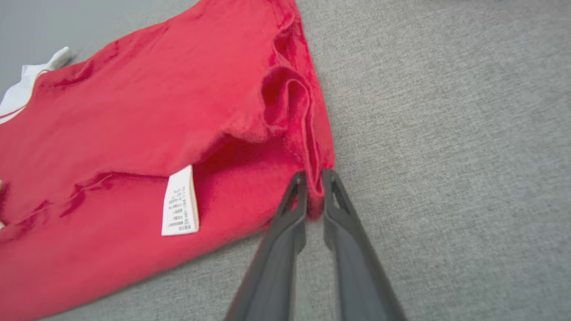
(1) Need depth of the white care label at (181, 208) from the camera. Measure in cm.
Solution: 13.3 centimetres
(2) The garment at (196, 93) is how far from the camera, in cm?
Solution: 17.7 centimetres
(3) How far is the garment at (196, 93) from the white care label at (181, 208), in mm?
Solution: 85 millimetres
